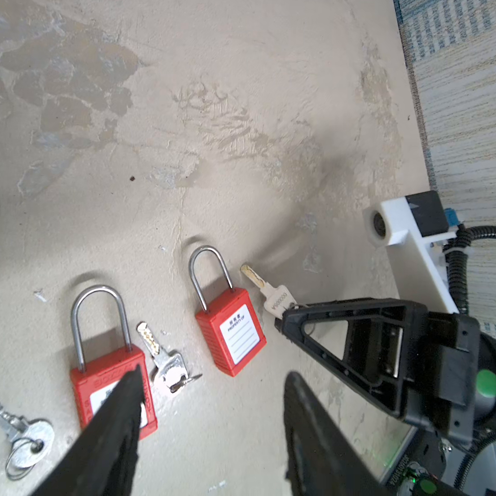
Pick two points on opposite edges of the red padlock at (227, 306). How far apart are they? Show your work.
Real size ≈ 4.2 cm
Edge pixels: (196, 320), (250, 297)
Size in the image = √((250 - 196)² + (320 - 297)²) = 59 px
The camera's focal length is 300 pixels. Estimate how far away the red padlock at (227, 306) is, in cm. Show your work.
Distance = focal length × real size / size in the image = 300 × 4.2 / 59 = 21.4 cm
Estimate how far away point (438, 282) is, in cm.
20.4
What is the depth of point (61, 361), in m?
0.172
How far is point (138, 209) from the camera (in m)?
0.205
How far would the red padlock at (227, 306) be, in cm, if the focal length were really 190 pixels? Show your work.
Distance = focal length × real size / size in the image = 190 × 4.2 / 59 = 13.5 cm
